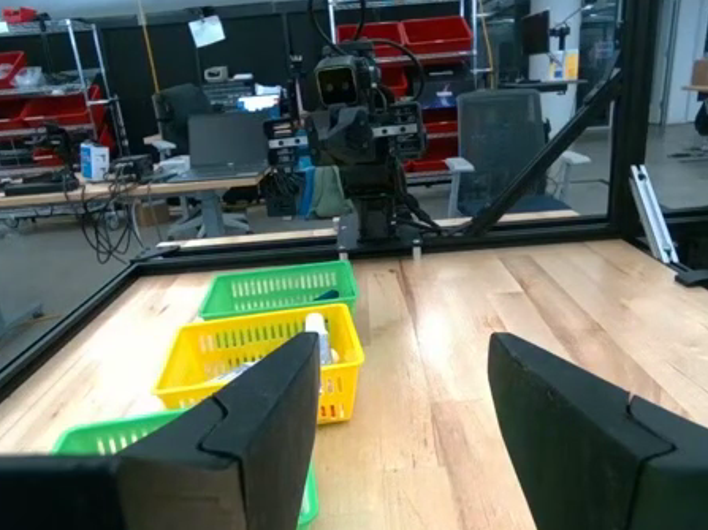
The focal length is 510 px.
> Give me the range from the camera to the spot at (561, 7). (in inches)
139.5 inches
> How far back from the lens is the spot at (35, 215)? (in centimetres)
455.1 centimetres
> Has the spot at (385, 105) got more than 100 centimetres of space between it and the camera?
No
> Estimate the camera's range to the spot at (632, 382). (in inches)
16.2 inches
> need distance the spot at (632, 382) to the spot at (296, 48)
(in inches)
181.7 inches
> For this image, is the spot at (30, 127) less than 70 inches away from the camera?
No
